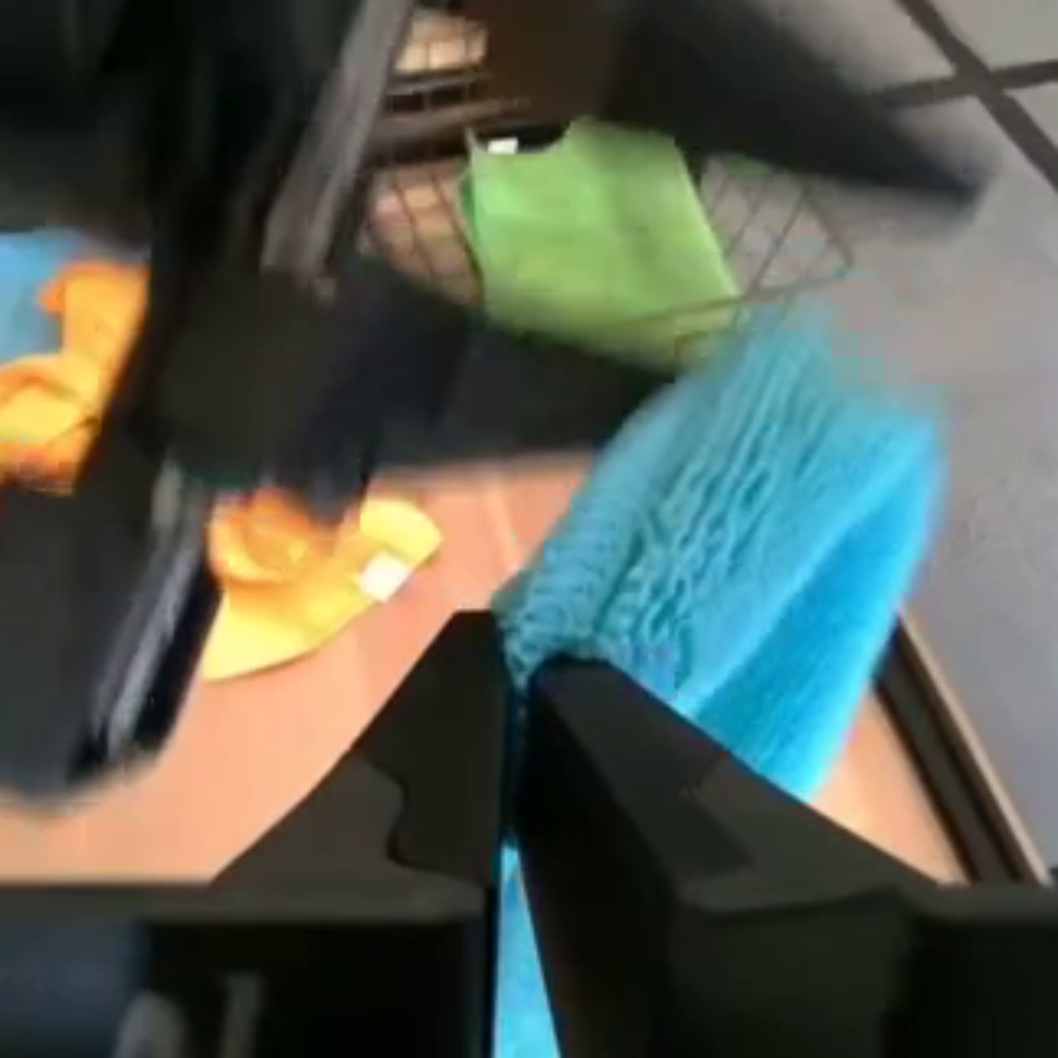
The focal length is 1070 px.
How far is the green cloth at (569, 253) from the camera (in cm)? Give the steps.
Actual size ~ 13.2 cm
Opposite edges: (482, 276), (704, 219)
Size in the image = sqrt((704 - 482)**2 + (276 - 219)**2) = 229 px
Depth = focal length * actual size / size in the image = 1070 * 13.2 / 229 = 61.7 cm
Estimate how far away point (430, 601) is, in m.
0.55
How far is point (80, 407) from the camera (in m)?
0.57
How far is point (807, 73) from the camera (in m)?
0.13
